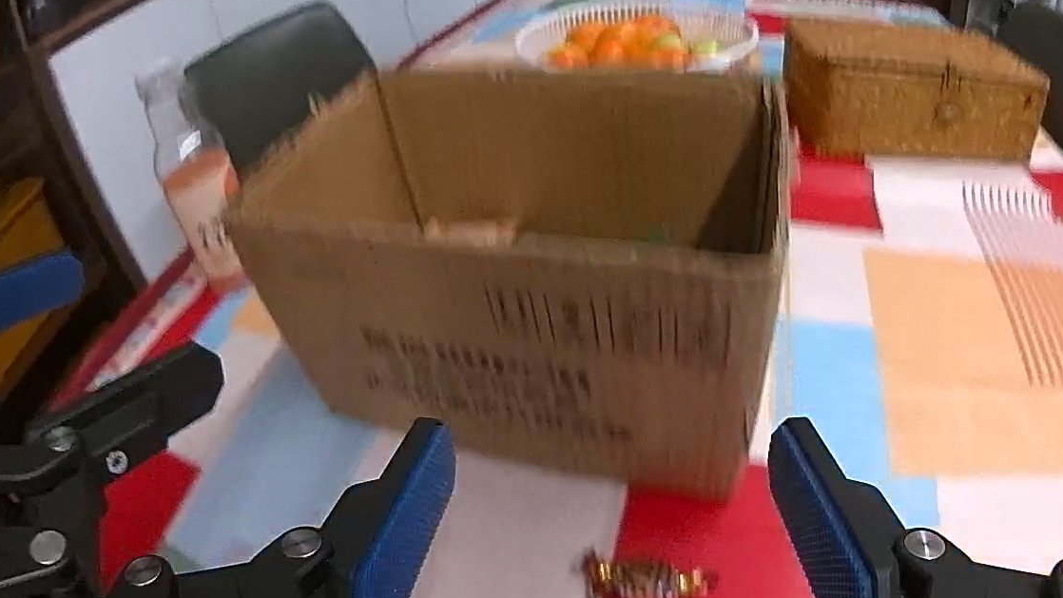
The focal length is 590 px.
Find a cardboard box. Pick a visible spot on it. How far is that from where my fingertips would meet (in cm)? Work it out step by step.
Where the fingertips would meet: at (616, 430), depth ≈ 12.9 cm
Cardboard box: at (610, 340), depth ≈ 19.5 cm
Ahead = object depth − fingertip depth = 19.5 − 12.9 = 6.6 cm
Right of the fingertips ≈ -0.1 cm
Down from the fingertips ≈ -1.2 cm
Straight-line distance = √(ahead² + right² + down²) = √(6.6² + (-0.1)² + (-1.2)²) = 6.7 cm
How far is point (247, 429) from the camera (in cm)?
30.5
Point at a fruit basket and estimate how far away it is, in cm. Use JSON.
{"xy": [573, 27], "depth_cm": 67.1}
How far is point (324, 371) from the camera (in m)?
0.274
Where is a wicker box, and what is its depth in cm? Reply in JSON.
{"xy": [869, 86], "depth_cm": 45.6}
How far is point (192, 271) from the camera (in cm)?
43.6
